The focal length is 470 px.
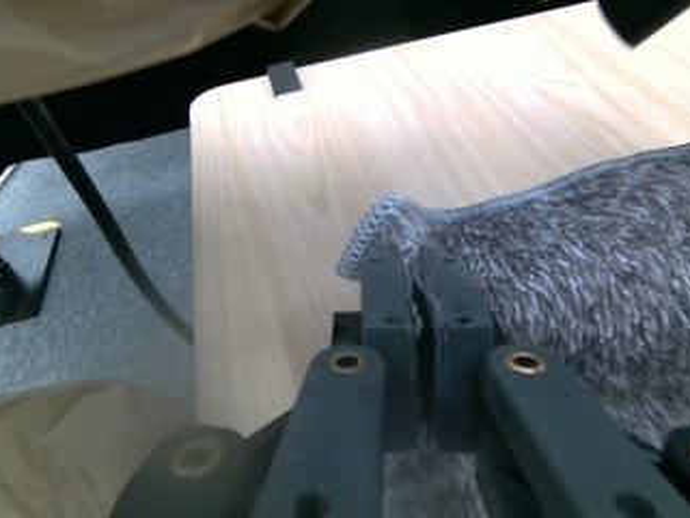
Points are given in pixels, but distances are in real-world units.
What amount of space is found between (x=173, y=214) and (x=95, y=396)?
3.708ft

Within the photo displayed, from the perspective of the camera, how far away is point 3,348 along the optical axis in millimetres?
1148

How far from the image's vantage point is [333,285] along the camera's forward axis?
21.8cm

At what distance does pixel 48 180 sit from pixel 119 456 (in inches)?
64.54

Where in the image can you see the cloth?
[380,229]

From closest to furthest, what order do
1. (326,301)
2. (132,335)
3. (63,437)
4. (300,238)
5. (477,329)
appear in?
(477,329), (326,301), (300,238), (63,437), (132,335)

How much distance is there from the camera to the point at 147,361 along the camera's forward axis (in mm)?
1056

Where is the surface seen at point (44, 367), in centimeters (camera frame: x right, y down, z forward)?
(-68.2, 24.8, 109.0)

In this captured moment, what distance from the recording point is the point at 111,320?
3.777ft

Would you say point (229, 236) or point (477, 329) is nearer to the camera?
point (477, 329)

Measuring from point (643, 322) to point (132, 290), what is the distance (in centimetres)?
125.8

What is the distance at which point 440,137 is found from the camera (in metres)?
0.28

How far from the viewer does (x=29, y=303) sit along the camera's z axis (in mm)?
1216

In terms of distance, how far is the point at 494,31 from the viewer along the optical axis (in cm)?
36.6

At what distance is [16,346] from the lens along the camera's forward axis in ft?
3.76

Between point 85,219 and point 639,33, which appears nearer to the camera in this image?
point 639,33

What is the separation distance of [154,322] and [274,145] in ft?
3.10

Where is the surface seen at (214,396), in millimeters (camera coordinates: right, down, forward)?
(-52, 55, 190)
